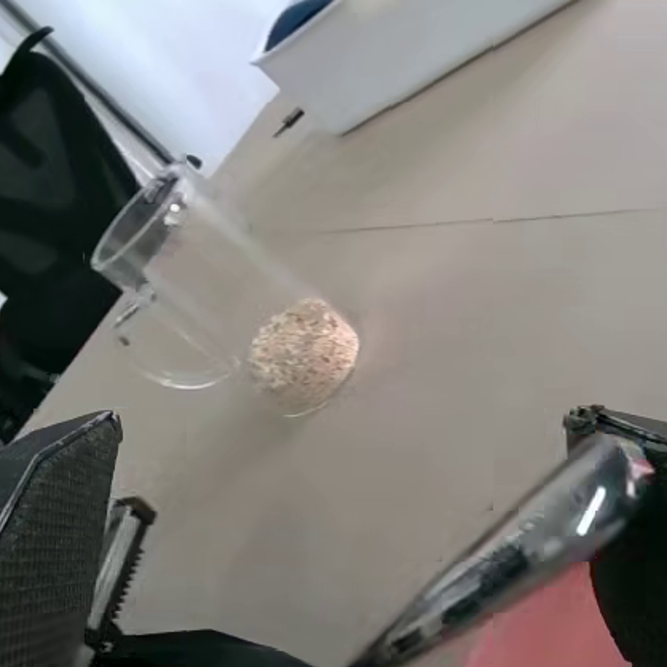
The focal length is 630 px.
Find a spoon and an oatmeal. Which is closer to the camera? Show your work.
Spoon: at (514, 543), depth ≈ 7.8 cm
Oatmeal: at (302, 347), depth ≈ 29.8 cm
Comparison: 7.8 < 29.8
Closer to the camera: spoon
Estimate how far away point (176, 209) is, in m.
0.256
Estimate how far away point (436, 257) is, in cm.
31.4
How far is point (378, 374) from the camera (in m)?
0.294
